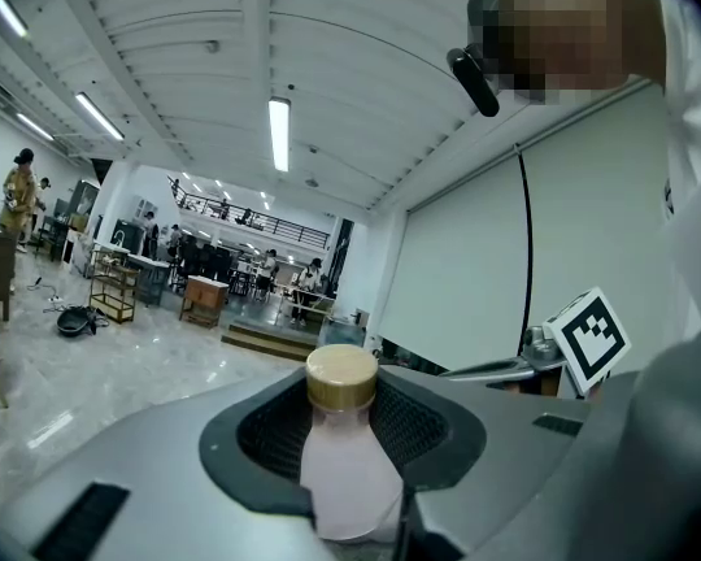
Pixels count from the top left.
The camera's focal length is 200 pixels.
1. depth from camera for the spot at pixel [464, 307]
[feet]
4.9 feet
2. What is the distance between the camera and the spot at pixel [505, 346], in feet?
3.5 feet
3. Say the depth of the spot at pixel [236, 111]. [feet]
5.2 feet
